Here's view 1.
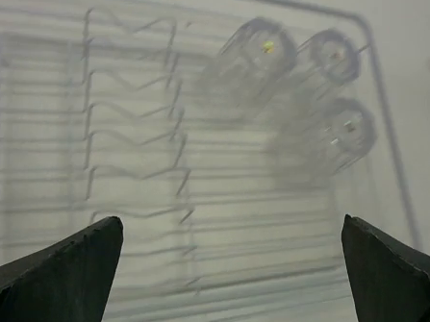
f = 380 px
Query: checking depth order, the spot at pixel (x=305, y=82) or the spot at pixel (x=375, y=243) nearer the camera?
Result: spot at pixel (x=375, y=243)
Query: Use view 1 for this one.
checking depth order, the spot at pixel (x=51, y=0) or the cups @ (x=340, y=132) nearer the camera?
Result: cups @ (x=340, y=132)
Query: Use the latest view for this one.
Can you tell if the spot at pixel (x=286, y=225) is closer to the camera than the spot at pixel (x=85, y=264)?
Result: No.
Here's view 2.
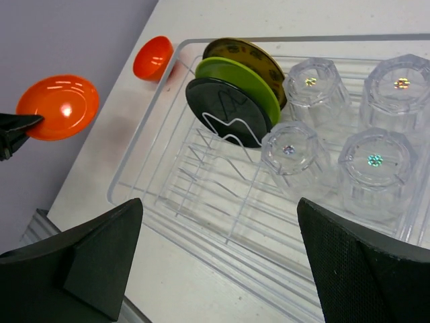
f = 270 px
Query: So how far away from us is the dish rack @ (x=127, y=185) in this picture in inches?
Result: 22.4
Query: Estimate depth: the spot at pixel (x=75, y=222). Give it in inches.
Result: 24.9
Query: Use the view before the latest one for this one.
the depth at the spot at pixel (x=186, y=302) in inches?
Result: 15.0
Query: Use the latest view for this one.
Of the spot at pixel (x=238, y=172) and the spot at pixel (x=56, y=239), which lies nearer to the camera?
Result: spot at pixel (x=56, y=239)
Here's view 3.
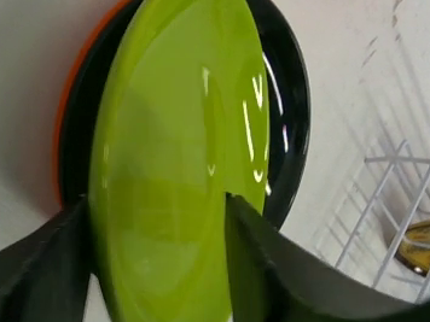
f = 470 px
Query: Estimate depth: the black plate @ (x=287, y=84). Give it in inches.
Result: 9.8
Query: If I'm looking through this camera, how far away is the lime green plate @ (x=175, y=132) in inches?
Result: 6.9
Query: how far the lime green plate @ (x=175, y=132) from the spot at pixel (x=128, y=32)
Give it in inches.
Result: 1.9
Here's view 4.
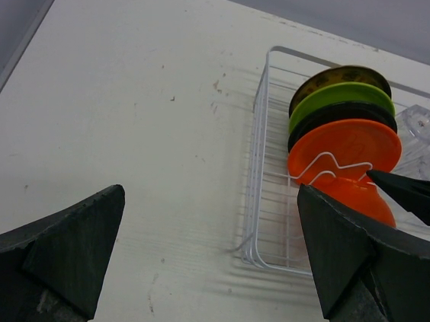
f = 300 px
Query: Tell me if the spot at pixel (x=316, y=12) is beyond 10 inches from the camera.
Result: Yes.
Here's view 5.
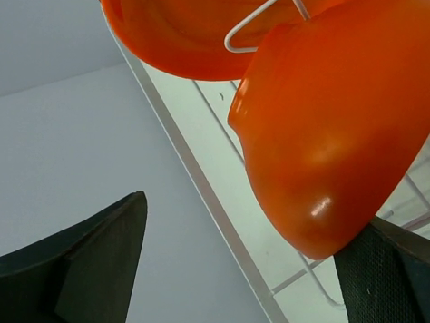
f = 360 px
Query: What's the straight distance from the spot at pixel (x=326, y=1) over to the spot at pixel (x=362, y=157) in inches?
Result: 4.7
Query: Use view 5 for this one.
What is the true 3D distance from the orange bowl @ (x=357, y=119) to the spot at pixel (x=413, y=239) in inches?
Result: 1.5
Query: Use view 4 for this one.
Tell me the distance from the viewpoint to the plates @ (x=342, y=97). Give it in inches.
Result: 15.4
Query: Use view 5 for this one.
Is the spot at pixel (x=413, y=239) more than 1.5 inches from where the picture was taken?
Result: Yes.
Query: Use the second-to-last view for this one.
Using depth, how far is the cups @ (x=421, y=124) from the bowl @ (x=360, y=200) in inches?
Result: 7.3
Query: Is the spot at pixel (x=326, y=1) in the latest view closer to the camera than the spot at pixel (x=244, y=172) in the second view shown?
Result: Yes.
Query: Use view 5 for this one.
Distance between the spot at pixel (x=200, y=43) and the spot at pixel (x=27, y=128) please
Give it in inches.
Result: 23.8
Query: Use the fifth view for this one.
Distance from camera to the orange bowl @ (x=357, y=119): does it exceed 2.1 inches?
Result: Yes.
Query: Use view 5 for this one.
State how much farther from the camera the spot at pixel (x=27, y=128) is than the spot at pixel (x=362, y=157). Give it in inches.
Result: 23.5
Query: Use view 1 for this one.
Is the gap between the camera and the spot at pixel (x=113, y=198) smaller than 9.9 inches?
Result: No.
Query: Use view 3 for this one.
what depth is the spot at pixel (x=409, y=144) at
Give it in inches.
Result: 16.1
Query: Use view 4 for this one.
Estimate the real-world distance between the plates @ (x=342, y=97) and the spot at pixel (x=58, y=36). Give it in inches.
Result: 17.5
